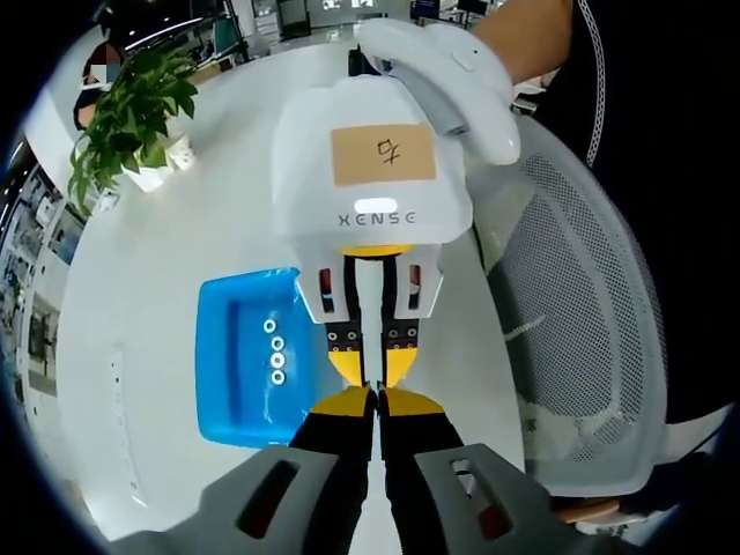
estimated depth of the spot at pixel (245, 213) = 32.2 centimetres.
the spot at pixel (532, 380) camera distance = 22.4 centimetres.
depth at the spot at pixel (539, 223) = 24.3 centimetres.
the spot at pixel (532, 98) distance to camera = 123.8 centimetres.
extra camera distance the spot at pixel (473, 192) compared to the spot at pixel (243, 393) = 9.8 centimetres.
